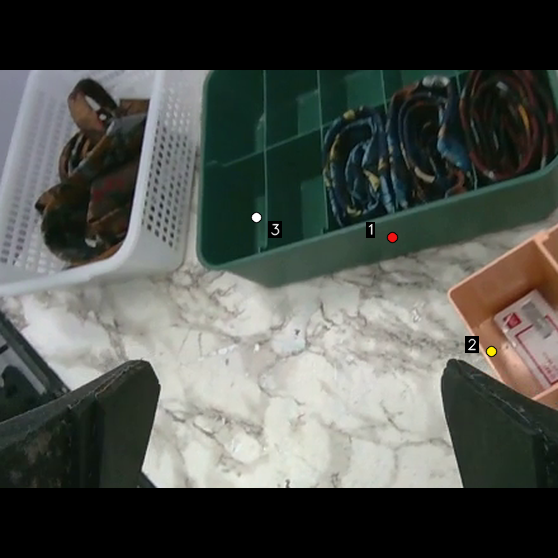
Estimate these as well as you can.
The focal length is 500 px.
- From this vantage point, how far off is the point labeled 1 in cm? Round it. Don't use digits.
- Thirty-nine centimetres.
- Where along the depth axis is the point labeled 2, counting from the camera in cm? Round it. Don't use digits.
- Thirty-seven centimetres.
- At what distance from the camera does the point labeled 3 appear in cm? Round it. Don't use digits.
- Fifty-two centimetres.
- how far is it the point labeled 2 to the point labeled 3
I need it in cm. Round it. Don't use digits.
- Twenty-seven centimetres.
